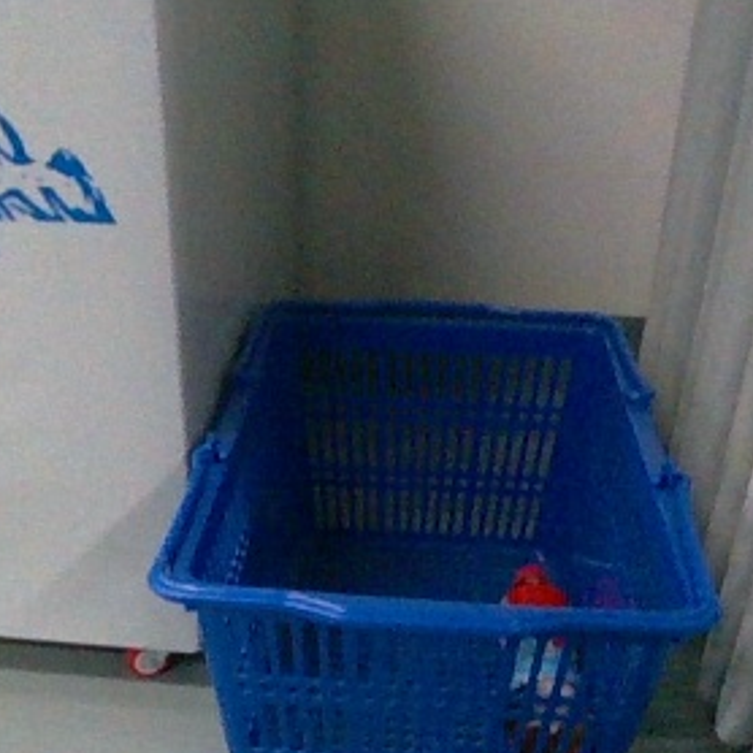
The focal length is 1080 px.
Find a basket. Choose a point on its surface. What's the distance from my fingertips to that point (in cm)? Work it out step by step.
Where the fingertips would meet: pixel (389, 745), depth: about 10.0 cm
Basket: pixel (396, 456), depth: about 101.6 cm
Forward = object depth - fingertip depth = 101.6 - 10.0 = 91.6 cm
Right of the fingertips: about 7.9 cm
Down from the fingertips: about -6.7 cm
Total distance = sqrt(forward^2 + right^2 + down^2) = sqrt(91.6^2 + 7.9^2 + (-6.7)^2) = 92.2 cm
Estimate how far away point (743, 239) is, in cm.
79.6
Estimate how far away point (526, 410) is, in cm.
98.3
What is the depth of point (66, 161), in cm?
68.9
